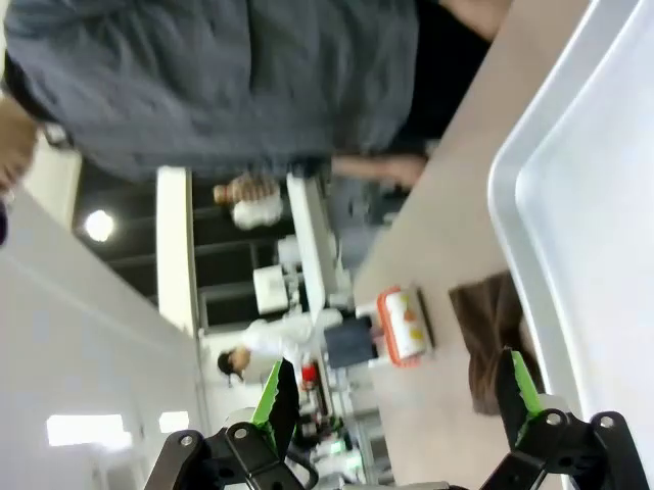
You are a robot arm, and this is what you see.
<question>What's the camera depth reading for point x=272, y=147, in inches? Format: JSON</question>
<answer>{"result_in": 20.7}</answer>
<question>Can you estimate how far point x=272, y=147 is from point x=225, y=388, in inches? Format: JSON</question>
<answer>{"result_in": 192.8}</answer>
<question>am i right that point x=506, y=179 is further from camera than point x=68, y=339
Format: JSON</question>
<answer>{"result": false}</answer>
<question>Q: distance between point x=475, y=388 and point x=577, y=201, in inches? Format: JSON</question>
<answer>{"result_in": 10.6}</answer>
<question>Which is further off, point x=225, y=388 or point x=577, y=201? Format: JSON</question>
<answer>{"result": "point x=225, y=388"}</answer>
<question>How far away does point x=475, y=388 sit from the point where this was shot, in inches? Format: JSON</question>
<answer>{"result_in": 16.4}</answer>
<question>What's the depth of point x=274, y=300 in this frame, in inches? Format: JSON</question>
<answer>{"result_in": 193.6}</answer>
